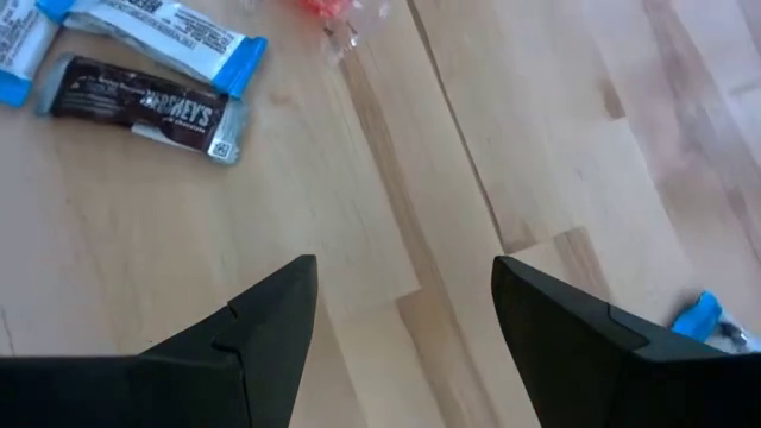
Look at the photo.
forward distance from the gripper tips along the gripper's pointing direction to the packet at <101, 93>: 7.6 centimeters
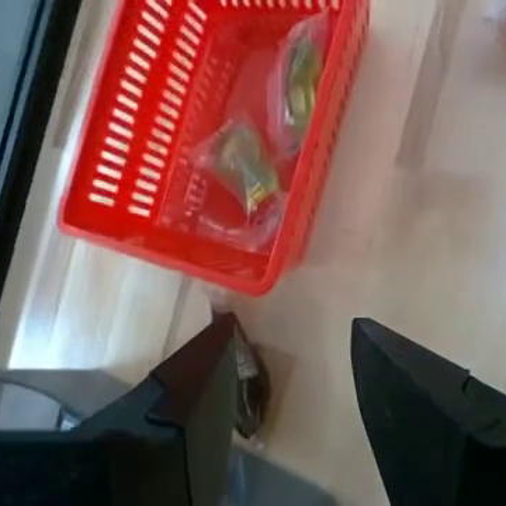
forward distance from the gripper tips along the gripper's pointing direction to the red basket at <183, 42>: 16.3 centimeters
